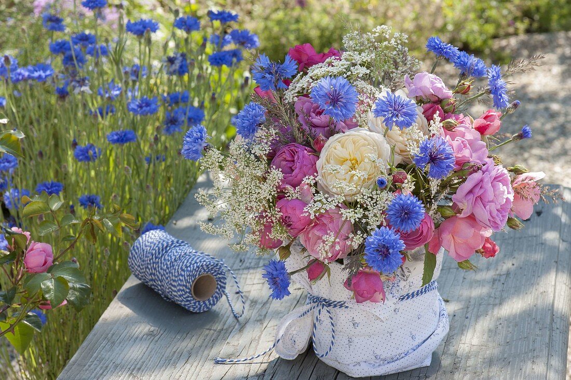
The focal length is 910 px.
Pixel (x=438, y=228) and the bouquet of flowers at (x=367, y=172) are 3.9 inches apart.
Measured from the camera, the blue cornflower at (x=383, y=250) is 33.7 inches away.
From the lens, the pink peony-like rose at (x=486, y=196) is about 34.2 inches away.
